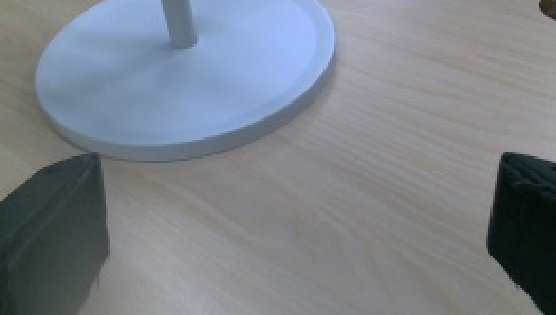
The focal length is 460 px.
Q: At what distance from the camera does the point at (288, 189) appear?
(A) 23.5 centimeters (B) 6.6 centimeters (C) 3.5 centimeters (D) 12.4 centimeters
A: A
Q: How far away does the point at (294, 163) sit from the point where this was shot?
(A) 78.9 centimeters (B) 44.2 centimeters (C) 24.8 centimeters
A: C
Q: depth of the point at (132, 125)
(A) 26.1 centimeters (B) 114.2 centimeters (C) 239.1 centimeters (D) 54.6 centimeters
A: A
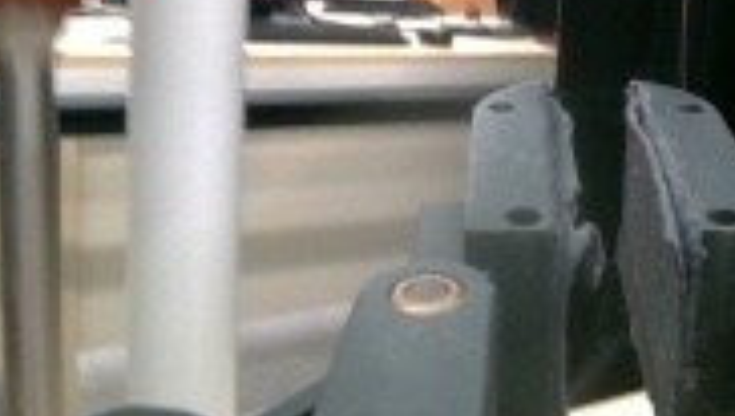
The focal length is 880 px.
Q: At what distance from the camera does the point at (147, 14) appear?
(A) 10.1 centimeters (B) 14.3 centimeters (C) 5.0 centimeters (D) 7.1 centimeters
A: B
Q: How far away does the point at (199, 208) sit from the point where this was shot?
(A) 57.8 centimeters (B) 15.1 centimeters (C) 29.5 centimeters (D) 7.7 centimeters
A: B
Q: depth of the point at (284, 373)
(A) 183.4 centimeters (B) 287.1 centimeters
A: A
